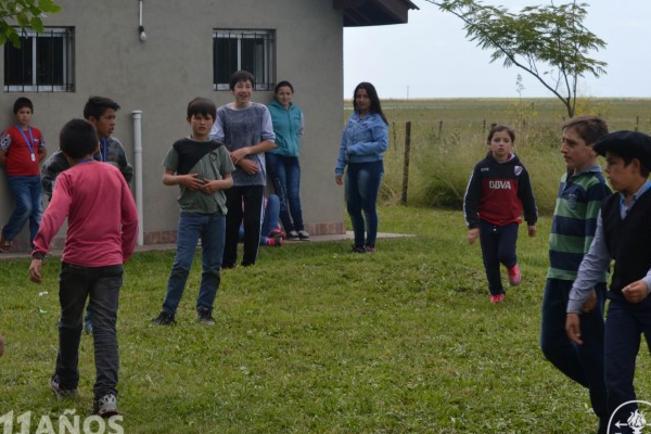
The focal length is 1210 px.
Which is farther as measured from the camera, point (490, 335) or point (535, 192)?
point (535, 192)

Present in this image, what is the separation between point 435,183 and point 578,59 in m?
3.34

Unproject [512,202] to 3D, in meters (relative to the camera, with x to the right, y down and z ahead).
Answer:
(1.66, -0.13, 10.71)

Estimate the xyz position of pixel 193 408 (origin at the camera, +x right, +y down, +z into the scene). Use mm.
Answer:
(-766, 1112, 7046)

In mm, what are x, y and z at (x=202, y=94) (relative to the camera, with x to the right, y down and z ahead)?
(-1529, -1515, 14981)

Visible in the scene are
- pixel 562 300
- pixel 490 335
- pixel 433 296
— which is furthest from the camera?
pixel 433 296

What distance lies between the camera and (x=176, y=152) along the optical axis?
9.62 m

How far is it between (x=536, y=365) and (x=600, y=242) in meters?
2.51

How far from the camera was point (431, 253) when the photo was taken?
45.5 ft

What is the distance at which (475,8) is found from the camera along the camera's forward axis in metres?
21.7

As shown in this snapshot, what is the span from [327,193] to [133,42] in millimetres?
3312

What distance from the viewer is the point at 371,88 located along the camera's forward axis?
1358 centimetres

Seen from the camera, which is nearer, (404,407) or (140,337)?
(404,407)

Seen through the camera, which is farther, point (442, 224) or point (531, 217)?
point (442, 224)

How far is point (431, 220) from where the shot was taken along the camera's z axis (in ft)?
63.1

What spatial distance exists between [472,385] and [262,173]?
15.1 feet

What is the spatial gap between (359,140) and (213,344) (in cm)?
504

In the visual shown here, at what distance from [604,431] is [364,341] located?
3.35 m

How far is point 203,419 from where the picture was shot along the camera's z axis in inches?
268

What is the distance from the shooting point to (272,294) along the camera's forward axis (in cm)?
1118

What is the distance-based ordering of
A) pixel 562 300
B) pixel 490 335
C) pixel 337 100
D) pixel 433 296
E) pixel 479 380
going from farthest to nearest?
1. pixel 337 100
2. pixel 433 296
3. pixel 490 335
4. pixel 479 380
5. pixel 562 300

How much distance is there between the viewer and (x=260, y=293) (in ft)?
37.0

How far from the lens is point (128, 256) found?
23.5ft
